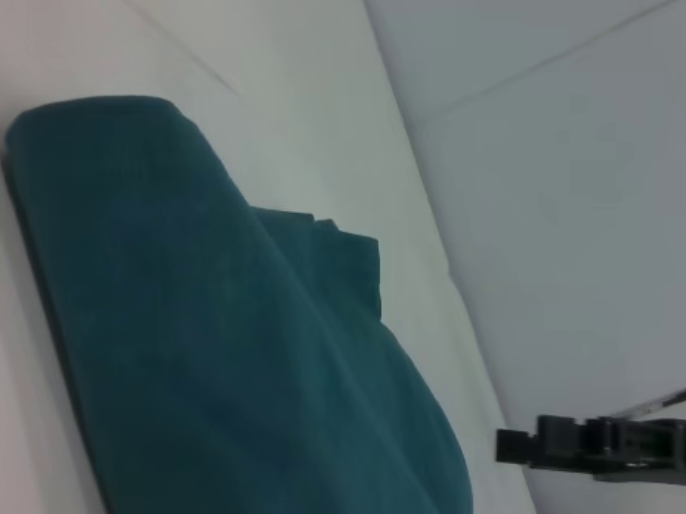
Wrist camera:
1. From the camera, how far is the point at (463, 272)?
0.934 m
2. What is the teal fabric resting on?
The teal fabric is lying on a pale, whitish surface.
3. For this image, is the shirt at (232, 393) less than 0.19 m away from the camera?
nope
4. How do the point at (24, 467) and the point at (676, 372) compare, which is closer to the camera?
the point at (24, 467)
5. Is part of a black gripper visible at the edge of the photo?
Yes, on the right.
6. Distance of the point at (98, 281) from the lens?
0.296 m
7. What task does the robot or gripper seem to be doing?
It seems to be handling or folding a piece of cloth.
